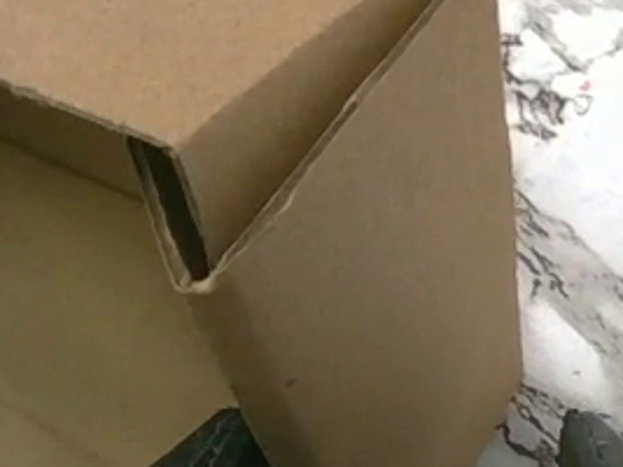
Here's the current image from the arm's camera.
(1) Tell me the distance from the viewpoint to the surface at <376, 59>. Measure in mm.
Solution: 103
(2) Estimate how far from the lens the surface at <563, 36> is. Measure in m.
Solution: 0.214
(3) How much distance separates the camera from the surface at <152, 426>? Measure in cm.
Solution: 19.6
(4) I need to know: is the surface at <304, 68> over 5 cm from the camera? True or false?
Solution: true
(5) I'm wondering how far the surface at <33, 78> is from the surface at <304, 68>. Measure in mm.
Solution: 24
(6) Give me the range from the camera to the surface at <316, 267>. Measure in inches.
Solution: 4.1
